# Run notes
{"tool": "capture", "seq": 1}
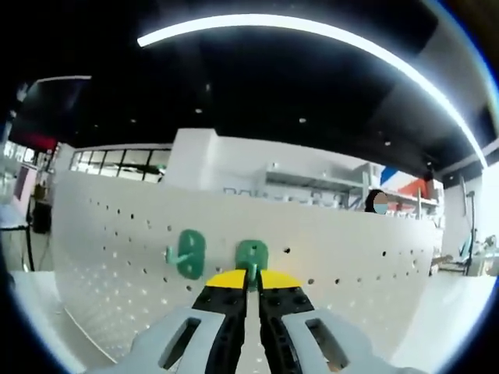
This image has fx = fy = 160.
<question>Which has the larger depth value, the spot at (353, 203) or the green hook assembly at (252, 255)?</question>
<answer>spot at (353, 203)</answer>
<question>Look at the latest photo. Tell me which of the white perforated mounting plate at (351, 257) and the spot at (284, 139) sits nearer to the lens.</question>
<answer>white perforated mounting plate at (351, 257)</answer>
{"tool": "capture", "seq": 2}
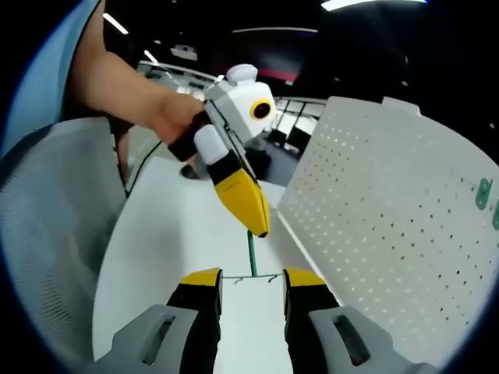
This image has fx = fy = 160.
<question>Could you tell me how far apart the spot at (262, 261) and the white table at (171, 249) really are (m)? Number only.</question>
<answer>0.16</answer>
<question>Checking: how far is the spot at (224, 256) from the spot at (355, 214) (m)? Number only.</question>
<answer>0.25</answer>
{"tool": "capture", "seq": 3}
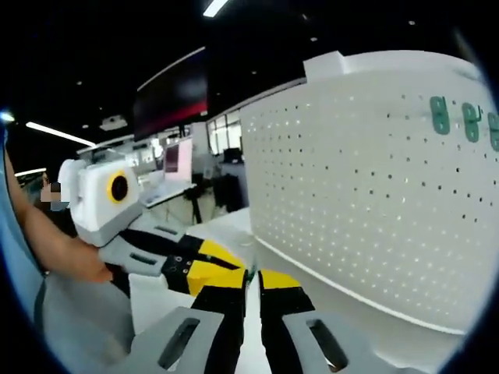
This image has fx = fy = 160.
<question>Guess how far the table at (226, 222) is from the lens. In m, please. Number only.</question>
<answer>0.61</answer>
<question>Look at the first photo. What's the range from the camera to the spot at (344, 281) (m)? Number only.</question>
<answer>0.11</answer>
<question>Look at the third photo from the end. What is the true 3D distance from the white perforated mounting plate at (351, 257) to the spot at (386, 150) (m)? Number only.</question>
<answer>3.36</answer>
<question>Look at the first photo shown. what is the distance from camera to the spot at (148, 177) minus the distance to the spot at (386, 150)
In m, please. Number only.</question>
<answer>0.84</answer>
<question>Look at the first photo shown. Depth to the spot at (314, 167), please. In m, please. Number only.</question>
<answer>2.64</answer>
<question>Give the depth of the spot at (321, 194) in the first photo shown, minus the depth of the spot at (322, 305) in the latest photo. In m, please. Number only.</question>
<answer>2.39</answer>
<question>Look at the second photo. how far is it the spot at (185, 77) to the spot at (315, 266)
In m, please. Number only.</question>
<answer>6.19</answer>
